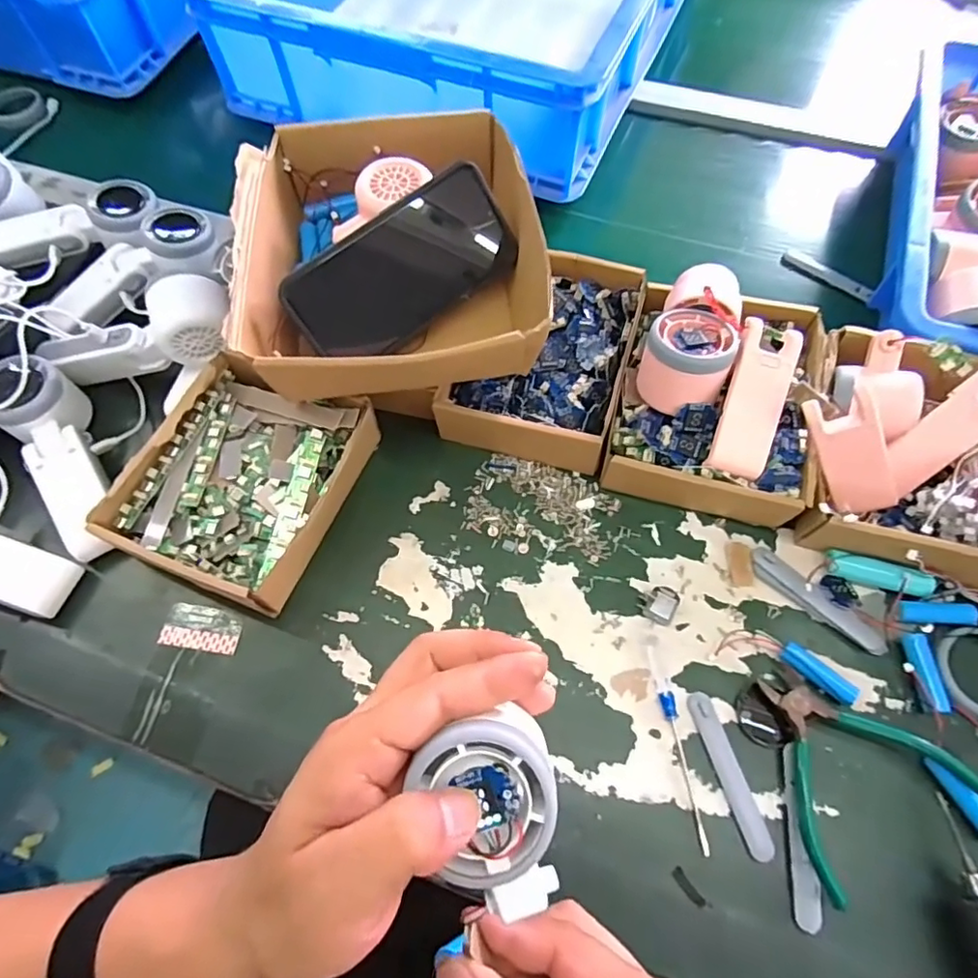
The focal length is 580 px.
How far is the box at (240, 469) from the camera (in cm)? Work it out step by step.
Edges: (364, 399), (242, 607)
True size across the line of sight ~ 17.6 cm
Apparent size = sqrt((364 - 242)**2 + (607 - 399)**2) = 241 px
Depth = focal length * true size / apparent size = 580 * 17.6 / 241 = 42.4 cm
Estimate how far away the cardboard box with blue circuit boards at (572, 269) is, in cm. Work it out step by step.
Edges: (563, 251), (511, 456)
True size across the line of sight ~ 17.0 cm
Apparent size = sqrt((563 - 511)**2 + (456 - 251)**2) = 211 px
Depth = focal length * true size / apparent size = 580 * 17.0 / 211 = 46.7 cm
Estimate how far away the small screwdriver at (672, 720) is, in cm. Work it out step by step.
Edges: (649, 634), (708, 858)
True size across the line of sight ~ 14.6 cm
Apparent size = sqrt((708 - 649)**2 + (858 - 634)**2) = 232 px
Depth = focal length * true size / apparent size = 580 * 14.6 / 232 = 36.5 cm
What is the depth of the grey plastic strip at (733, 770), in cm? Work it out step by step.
Edges: (694, 693), (767, 862)
True size across the line of sight ~ 11.4 cm
Apparent size = sqrt((767 - 694)**2 + (862 - 693)**2) = 184 px
Depth = focal length * true size / apparent size = 580 * 11.4 / 184 = 35.9 cm
